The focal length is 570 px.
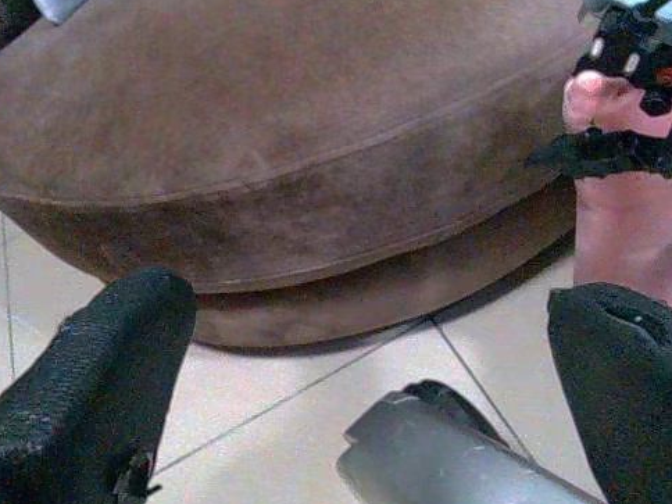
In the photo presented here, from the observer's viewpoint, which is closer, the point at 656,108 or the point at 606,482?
the point at 606,482

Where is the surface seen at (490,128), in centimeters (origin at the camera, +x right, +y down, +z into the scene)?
(11.2, -8.9, 41.5)

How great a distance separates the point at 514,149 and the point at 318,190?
15.4 centimetres

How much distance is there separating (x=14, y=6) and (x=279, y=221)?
0.400 meters

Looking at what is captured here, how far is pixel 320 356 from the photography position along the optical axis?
697 mm

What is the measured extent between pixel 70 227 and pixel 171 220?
0.101m

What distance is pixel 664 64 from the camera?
272mm

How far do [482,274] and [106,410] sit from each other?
56.9 centimetres

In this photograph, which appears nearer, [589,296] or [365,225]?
[589,296]

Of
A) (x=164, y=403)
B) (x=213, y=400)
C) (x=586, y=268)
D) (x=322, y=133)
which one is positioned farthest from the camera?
(x=213, y=400)

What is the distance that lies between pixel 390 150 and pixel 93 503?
0.366 meters

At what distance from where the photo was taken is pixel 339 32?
16.11 inches

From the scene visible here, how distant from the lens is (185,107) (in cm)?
41.9

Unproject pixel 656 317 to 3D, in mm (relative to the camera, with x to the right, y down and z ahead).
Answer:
(44, 9, 79)

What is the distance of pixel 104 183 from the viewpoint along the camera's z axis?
43.0 centimetres

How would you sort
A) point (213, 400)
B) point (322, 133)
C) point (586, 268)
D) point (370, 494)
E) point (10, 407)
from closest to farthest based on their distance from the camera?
point (10, 407) < point (370, 494) < point (322, 133) < point (586, 268) < point (213, 400)

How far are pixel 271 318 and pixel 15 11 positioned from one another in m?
0.422

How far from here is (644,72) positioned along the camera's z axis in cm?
27.1

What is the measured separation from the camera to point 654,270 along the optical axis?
44.5 cm

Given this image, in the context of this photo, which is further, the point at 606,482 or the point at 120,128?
the point at 120,128

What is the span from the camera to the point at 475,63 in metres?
0.390

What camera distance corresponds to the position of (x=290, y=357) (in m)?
0.708

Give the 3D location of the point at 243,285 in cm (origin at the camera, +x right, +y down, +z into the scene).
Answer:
(-8.5, 3.1, 52.1)
